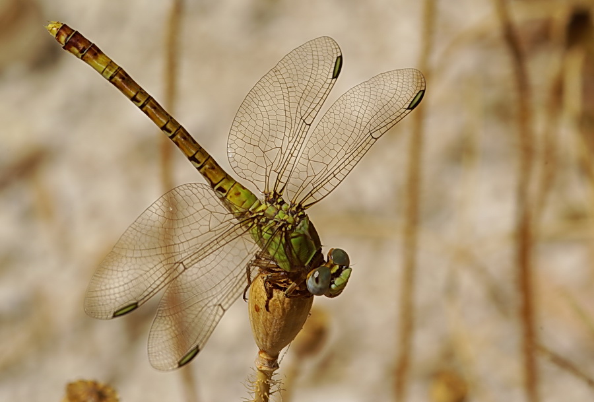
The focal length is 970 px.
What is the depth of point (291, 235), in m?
0.13
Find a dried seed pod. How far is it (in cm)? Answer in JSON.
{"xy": [275, 317], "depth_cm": 11.8}
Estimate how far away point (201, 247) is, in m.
0.14
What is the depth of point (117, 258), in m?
0.14
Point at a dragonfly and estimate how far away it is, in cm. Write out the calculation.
Location: (233, 215)
Edges: (109, 318), (395, 70)
Size in pixels = sqrt((395 - 109)**2 + (318 - 70)**2) = 379 px
Actual size ~ 5.4 cm
Depth = focal length * actual size / size in pixels = 970 * 5.4 / 379 = 13.8 cm
